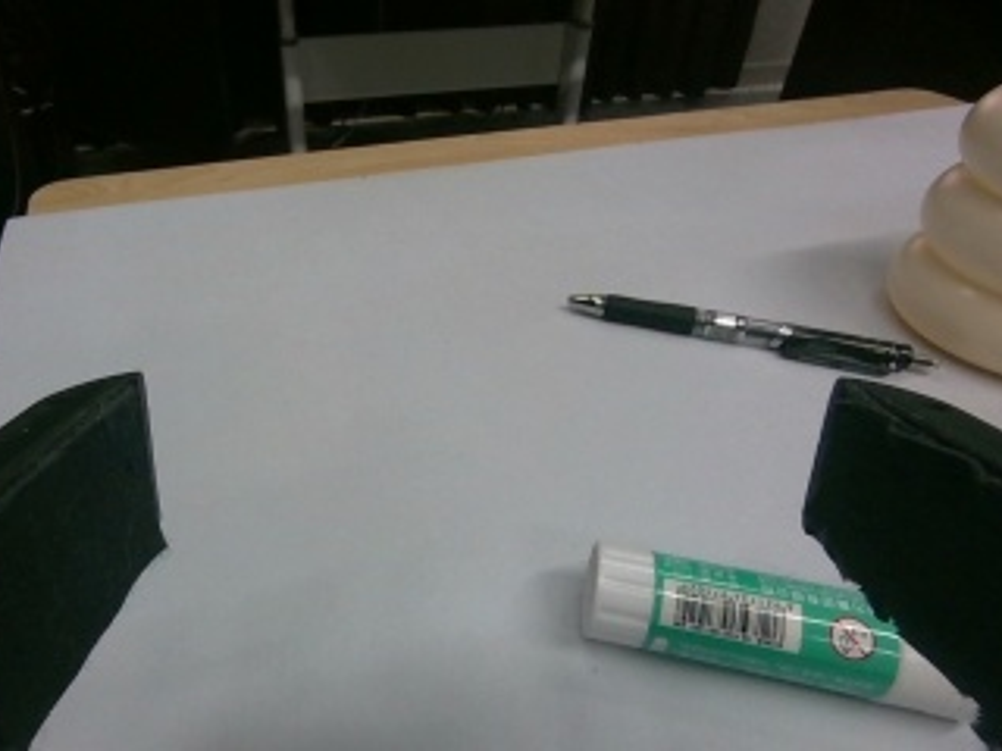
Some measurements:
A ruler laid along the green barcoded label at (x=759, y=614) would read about 2.2 inches.
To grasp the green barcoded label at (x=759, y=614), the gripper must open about 0.9 inches.
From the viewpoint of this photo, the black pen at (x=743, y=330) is 11.3 inches away.
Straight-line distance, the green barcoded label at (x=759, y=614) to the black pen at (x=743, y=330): 6.1 inches.
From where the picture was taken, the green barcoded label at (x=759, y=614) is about 6.5 inches away.
